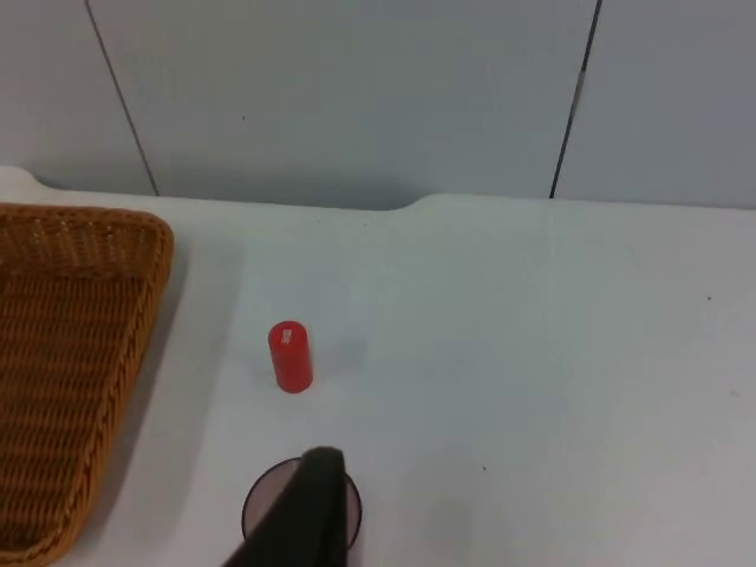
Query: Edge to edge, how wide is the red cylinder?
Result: 0.028 m
